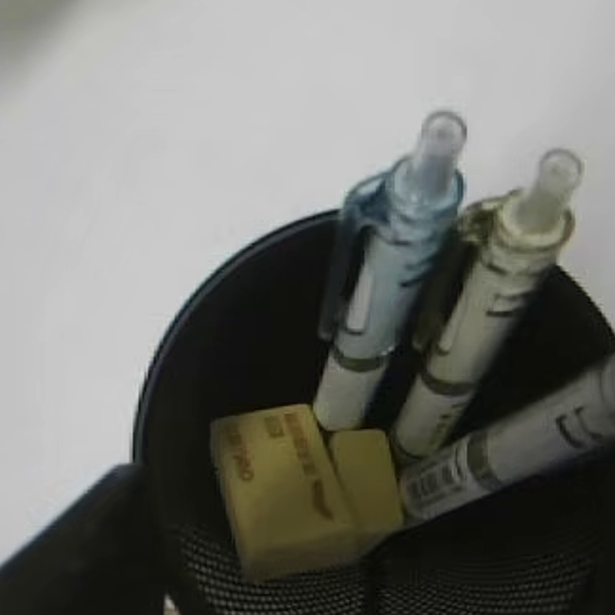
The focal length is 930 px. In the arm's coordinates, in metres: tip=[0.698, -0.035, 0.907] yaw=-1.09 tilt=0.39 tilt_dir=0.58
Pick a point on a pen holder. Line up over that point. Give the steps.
Pen holder: at (464, 604)
Where the gripper would land: (393, 446)
Gap right in the image ≈ 0.013 m
Gap up in the image ≈ -0.026 m
Image right, in the arm's axes = (cos(yaw), sin(yaw)) = (cos(-1.09), sin(-1.09)) = (0.462, -0.887)
Image up, in the arm's axes = (-sin(yaw), cos(yaw)) = (0.887, 0.462)
Move = gap right × image right + gap up × image up = 0.013 × (0.462, -0.887) + (-0.026) × (0.887, 0.462) = (-0.017, -0.024) m
New position = tip + move = (0.698, -0.035) + (-0.017, -0.024) = (0.681, -0.059) m
Length of the move = √((-0.017)² + (-0.024)²) = 0.029 m
Lined up before moving (within 0.02 m)? 0.029 ≥ 0.02, so no
